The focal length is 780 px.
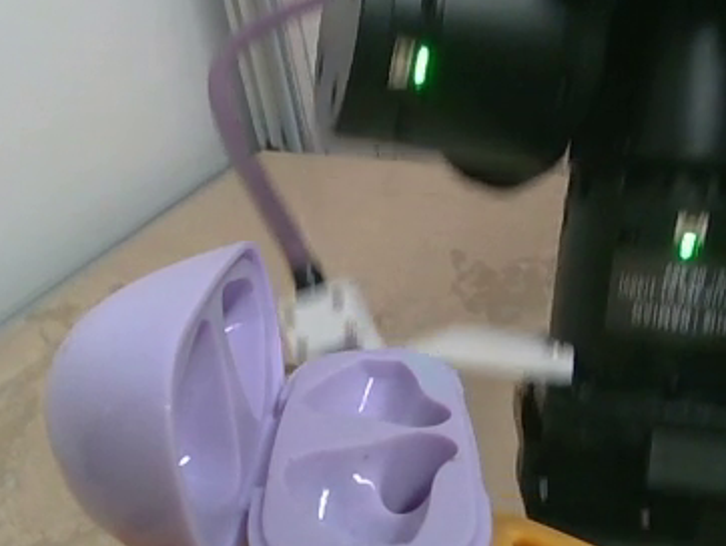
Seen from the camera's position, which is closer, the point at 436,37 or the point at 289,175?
the point at 436,37

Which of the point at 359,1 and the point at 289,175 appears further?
the point at 289,175

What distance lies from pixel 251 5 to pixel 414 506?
86.8 cm

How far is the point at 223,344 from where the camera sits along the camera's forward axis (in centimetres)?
7.5

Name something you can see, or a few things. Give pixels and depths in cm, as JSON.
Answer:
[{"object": "glossy lilac pebble-shaped charging case", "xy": [370, 494], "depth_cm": 7.2}]

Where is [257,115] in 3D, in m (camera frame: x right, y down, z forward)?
(-0.127, -0.190, 0.947)

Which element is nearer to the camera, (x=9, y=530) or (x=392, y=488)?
(x=392, y=488)

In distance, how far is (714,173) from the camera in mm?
193

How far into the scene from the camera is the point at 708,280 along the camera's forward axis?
7.54 inches

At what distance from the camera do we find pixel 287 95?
0.92 meters

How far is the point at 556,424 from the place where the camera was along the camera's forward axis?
0.602 ft

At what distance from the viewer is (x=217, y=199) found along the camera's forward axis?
0.80m

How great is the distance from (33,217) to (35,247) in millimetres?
30

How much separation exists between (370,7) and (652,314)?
101mm

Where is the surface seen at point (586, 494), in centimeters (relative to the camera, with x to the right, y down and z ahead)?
(5.6, 5.5, 19.4)

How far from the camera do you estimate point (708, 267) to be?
0.19 meters

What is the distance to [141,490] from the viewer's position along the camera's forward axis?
0.06 m

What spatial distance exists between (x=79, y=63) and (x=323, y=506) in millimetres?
797
